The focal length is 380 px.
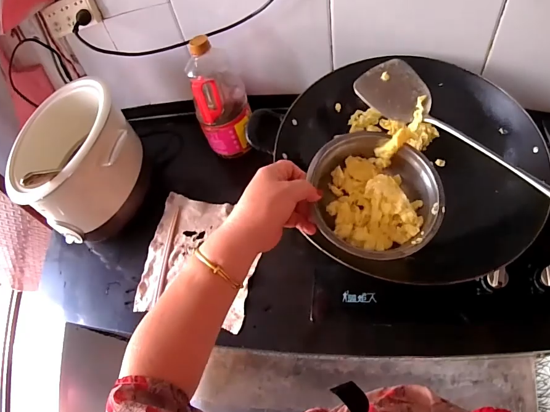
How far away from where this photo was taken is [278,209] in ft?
1.265

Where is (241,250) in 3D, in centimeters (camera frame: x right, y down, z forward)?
(-3.4, 4.2, 37.1)

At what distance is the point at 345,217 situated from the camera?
452 mm

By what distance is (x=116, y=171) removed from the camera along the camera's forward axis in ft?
2.183

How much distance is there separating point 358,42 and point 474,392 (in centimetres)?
126.8

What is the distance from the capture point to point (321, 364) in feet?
4.374

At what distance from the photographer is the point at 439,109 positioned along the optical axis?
0.615 metres

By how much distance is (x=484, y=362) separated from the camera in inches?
46.72

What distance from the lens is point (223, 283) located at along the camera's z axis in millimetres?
364

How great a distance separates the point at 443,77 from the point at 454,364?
3.540 ft

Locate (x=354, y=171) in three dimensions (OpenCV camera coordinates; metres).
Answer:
(0.100, -0.043, 0.472)

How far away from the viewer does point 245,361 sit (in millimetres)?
1384

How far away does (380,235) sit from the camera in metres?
0.440

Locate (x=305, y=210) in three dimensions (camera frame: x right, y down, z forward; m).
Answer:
(0.035, 0.006, 0.431)
